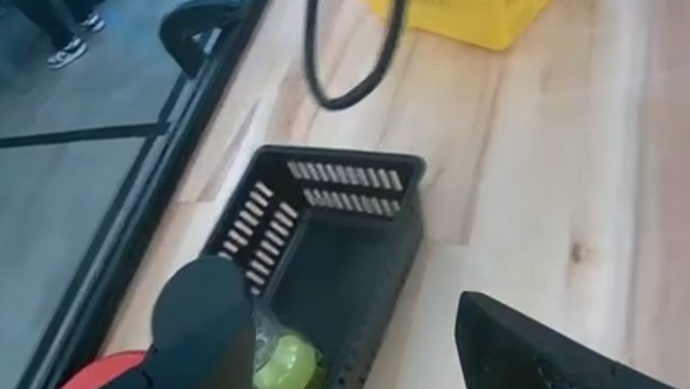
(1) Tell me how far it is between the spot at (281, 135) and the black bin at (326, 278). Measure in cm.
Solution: around 14.0 cm
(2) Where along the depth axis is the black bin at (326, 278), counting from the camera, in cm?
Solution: around 31.4 cm
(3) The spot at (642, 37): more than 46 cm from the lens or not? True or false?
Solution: false
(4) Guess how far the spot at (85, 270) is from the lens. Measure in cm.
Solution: around 191.3 cm
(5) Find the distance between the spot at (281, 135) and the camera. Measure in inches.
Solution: around 16.2 in
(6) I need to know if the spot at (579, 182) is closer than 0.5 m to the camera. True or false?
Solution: true
